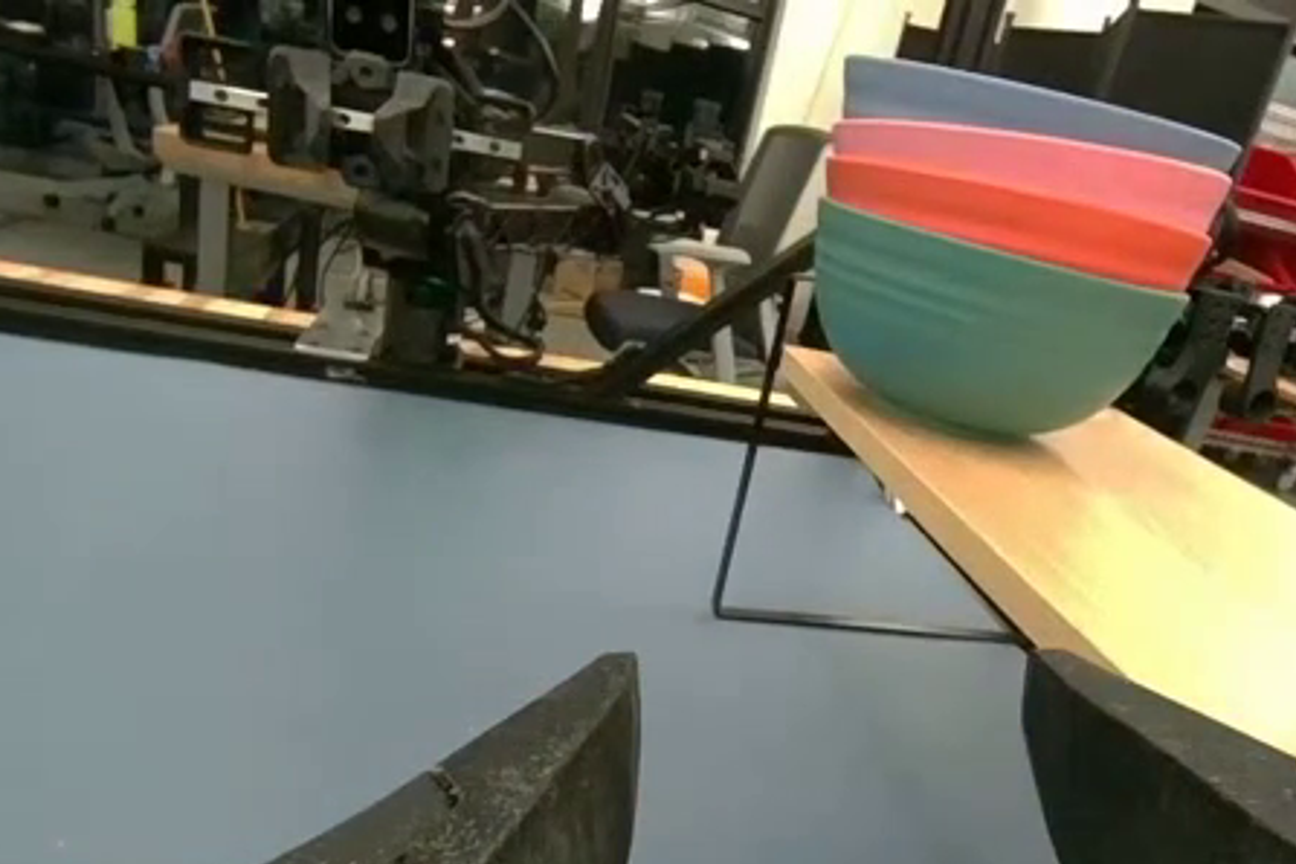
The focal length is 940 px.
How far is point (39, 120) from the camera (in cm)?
310.1
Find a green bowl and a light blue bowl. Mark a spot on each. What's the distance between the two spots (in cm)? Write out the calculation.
Green bowl: pixel (987, 337), depth ≈ 31.3 cm
Light blue bowl: pixel (897, 88), depth ≈ 31.7 cm
Difference in the image plane ≈ 9.0 cm
Depth difference = 31.7 - 31.3 = 0.4 cm
Straight-line distance = √(difference in the image plane² + depth difference²) = √(9.0² + 0.4²) = 9.0 cm
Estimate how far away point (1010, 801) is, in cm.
41.1
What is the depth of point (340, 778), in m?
0.315
